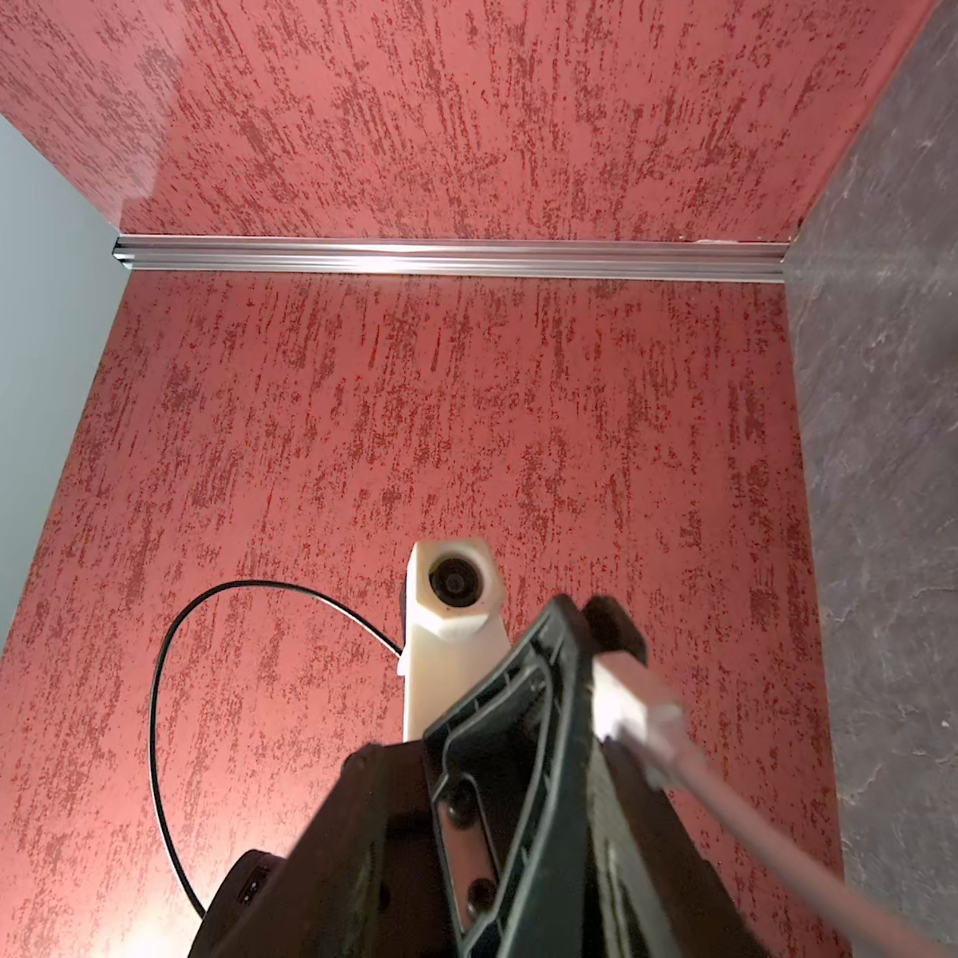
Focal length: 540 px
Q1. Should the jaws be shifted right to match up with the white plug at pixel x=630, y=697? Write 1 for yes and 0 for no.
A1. 1

